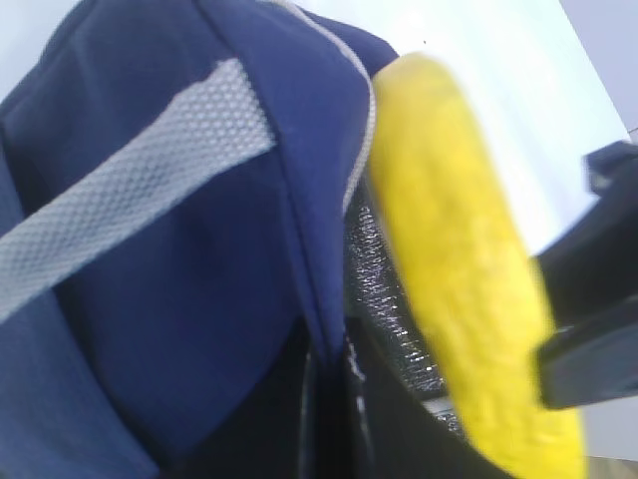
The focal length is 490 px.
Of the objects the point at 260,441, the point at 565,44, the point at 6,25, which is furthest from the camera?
the point at 565,44

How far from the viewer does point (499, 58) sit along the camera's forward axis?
1.933 ft

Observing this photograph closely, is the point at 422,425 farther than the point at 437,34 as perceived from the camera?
No

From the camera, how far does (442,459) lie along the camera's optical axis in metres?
0.064

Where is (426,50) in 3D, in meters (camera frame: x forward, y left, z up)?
(0.520, -0.113, 0.182)

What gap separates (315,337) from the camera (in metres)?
0.101

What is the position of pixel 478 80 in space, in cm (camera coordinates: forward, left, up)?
(55.5, -18.0, 16.0)

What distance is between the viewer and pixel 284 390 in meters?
0.083

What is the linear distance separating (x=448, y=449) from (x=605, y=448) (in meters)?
1.449

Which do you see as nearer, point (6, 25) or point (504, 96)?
point (6, 25)

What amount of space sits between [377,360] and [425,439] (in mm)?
25

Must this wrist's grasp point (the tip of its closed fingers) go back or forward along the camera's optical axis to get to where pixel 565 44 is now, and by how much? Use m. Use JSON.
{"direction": "forward", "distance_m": 0.566}

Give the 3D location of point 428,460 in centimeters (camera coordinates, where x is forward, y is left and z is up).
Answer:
(6.4, -1.4, -3.1)

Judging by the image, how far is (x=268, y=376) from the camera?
0.088 metres

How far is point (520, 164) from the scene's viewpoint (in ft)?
1.819

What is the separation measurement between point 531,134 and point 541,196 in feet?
0.254

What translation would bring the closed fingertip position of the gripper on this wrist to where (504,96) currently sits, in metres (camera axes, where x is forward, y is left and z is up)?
(0.454, -0.214, 0.182)

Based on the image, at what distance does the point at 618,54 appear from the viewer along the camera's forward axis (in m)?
0.703

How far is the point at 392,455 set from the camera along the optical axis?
65 millimetres

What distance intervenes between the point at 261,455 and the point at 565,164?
62.8cm

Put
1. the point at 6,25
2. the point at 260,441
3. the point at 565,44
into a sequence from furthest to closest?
the point at 565,44
the point at 6,25
the point at 260,441

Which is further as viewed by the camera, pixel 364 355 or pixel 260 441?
pixel 364 355

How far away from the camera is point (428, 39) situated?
1.727 ft

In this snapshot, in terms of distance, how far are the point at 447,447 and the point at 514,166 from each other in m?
0.528

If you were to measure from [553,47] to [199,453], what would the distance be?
73.6 cm

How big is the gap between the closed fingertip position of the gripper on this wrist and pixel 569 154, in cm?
59.4

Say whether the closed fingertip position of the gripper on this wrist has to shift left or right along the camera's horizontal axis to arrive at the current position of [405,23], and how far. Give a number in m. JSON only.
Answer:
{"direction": "right", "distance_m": 0.087}
